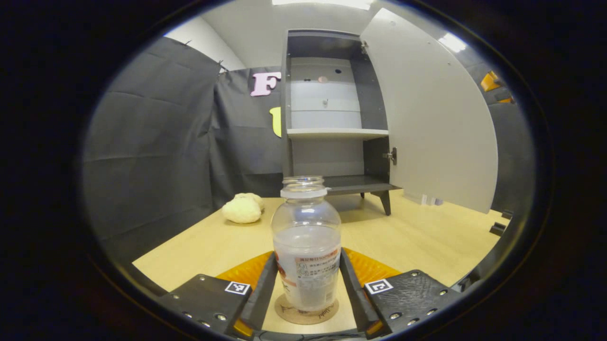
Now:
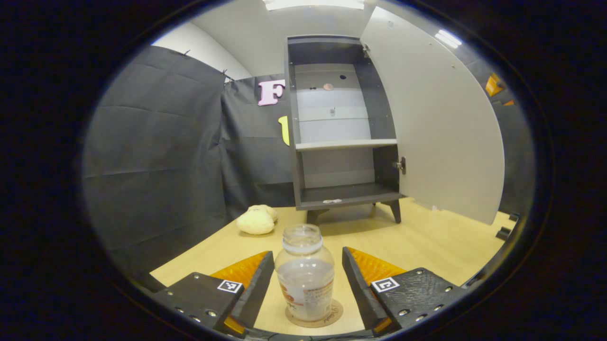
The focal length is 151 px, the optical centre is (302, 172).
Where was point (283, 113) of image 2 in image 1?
[275, 105]
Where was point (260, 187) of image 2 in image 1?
[247, 177]
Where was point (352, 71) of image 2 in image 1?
[348, 66]
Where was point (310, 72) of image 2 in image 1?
[306, 65]
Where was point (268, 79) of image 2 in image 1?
[263, 71]
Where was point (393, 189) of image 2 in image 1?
[383, 180]
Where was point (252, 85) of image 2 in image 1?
[246, 76]
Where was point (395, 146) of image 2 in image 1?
[387, 137]
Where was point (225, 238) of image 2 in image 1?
[209, 227]
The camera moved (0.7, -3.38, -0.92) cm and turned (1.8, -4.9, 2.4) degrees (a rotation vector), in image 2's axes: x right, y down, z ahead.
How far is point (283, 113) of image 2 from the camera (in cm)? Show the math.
Same point in image 1: (275, 105)
Lens distortion: too large to triangulate
Depth ≈ 119.6 cm
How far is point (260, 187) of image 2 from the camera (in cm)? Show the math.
Same point in image 1: (247, 177)
Lens distortion: small
With the camera's turn undone = (247, 177) rotated by (-1.8, 4.9, -2.4) degrees = (261, 184)
Parallax in y = 184 − 187 = -3 px, too small to triangulate
Depth ≈ 107.3 cm
